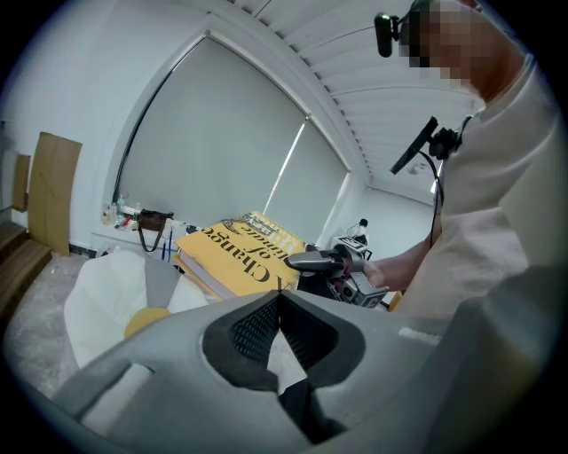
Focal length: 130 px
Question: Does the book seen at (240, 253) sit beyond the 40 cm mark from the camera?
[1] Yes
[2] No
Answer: 2

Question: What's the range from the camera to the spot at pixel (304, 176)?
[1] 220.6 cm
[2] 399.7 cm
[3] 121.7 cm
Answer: 1

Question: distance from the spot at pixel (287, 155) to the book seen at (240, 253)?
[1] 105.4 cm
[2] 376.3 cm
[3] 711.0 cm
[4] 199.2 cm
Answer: 4

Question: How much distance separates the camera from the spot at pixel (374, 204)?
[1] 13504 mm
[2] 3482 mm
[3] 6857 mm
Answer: 2

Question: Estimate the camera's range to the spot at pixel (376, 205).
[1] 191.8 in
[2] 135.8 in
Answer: 2

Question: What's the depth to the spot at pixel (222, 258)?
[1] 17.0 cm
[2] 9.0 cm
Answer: 1

